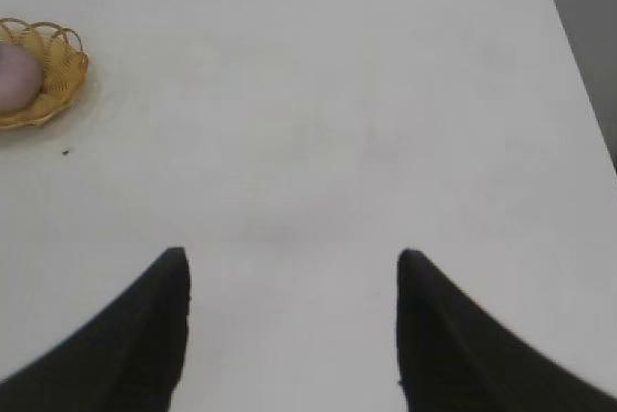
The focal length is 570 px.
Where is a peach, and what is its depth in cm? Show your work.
Pixel: (4, 74)
Edge pixels: (3, 42), (3, 112)
Size in the image = 112 − 42 = 70 px
Physical size ≈ 6.3 cm
Depth = focal length × physical size / size in the image = 570 × 6.3 / 70 = 51.3 cm
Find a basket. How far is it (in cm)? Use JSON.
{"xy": [62, 70], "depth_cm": 52.9}
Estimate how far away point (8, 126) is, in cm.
48.7
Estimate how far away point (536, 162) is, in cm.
49.7
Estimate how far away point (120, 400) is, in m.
0.077
